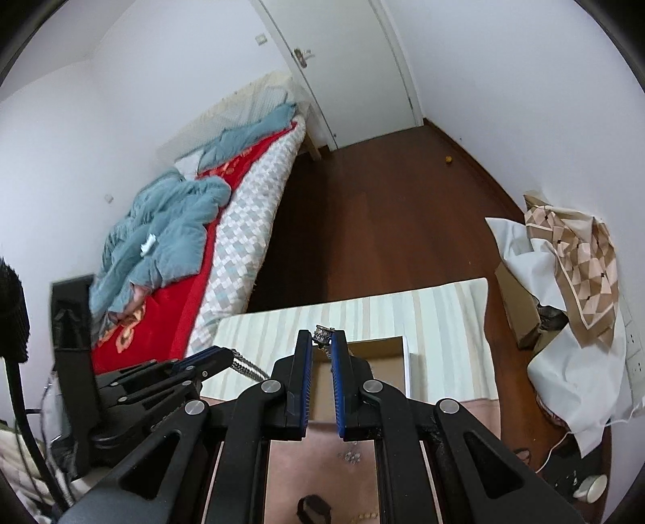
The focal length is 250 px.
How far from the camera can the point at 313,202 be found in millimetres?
1677

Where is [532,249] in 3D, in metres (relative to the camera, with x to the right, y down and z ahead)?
(0.697, -0.078, 0.593)

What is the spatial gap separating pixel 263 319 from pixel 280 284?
2.398 ft

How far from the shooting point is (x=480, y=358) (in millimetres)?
334

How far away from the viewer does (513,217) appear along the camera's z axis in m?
0.934

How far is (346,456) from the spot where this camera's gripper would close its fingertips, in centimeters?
30.9

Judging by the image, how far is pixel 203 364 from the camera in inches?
7.12

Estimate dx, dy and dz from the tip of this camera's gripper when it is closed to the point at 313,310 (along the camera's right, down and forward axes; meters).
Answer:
(-0.015, 0.040, 0.390)

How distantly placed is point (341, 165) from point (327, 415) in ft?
6.265

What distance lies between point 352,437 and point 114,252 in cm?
169.3

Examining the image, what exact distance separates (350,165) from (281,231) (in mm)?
802

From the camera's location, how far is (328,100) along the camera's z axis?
179.9 cm

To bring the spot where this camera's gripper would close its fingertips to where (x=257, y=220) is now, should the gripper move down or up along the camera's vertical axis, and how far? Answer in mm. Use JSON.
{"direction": "up", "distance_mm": 231}

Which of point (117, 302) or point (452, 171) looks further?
point (452, 171)

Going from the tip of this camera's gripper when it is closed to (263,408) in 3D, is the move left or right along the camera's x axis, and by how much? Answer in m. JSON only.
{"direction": "left", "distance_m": 0.018}

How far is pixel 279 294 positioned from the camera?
124.3 centimetres

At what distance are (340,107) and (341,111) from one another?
42mm

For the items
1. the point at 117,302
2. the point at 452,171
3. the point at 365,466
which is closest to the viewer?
the point at 365,466

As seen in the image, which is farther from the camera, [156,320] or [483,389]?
[156,320]

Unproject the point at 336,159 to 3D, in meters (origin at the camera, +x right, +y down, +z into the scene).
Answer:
(0.134, -0.993, 2.013)

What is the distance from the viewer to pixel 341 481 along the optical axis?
28.2 centimetres

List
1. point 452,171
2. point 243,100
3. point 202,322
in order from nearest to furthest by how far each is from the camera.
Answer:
point 202,322
point 452,171
point 243,100

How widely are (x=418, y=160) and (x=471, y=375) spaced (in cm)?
163.3

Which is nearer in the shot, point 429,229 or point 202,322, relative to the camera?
point 202,322

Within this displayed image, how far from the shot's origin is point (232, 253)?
0.758 meters

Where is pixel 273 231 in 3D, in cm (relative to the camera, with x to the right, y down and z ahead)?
(-31.3, -27.8, 163.2)

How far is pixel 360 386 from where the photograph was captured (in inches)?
2.98
